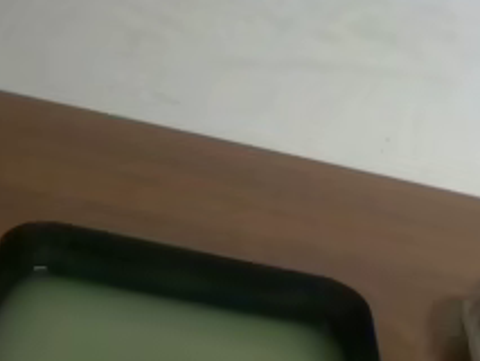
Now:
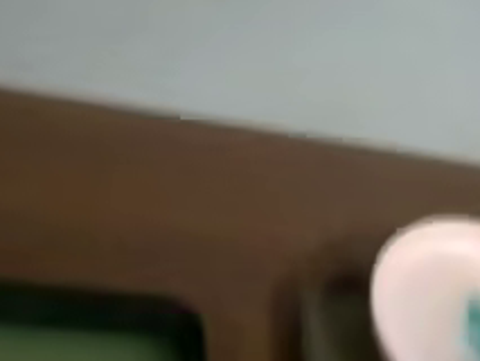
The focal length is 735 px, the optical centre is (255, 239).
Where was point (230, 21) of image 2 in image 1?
[381, 62]
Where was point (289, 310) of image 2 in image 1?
[450, 328]
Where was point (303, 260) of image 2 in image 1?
[459, 287]
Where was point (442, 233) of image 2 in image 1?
out of view
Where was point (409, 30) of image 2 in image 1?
out of view
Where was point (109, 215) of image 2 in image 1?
[257, 228]
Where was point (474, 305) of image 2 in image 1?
out of view
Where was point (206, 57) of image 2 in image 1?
[354, 99]
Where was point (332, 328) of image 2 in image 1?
out of view
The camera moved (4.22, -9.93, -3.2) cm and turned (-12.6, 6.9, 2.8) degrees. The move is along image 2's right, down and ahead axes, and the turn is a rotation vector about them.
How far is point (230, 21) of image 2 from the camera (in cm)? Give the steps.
Match in image 1: (381, 62)
Lens distortion: small
Without the rotation = (381, 62) rotated by (12.6, -6.9, -2.8) degrees = (284, -122)
Parallax in y = -122 − 21 = -143 px
Pixels from centre = -122 − 239 = -361 px
Depth = (focal length × move down − pixels from centre × move ahead) / parallax = (735 × (-9.93) − (-361) × (-3.2)) / (-143) = (-7298.55 − 1155.2) / (-143) = -8453.75 / (-143) = 59.1 cm
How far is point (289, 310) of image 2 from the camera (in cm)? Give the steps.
Match in image 1: (450, 328)
Lens distortion: small
Without the rotation = (450, 328) rotated by (12.6, -6.9, -2.8) degrees = (357, 158)
Parallax in y = 158 − 310 = -152 px
Pixels from centre = 158 − 239 = -81 px
Depth = (focal length × move down − pixels from centre × move ahead) / parallax = (735 × (-9.93) − (-81) × (-3.2)) / (-152) = (-7298.55 − 259.2) / (-152) = -7557.75 / (-152) = 49.7 cm
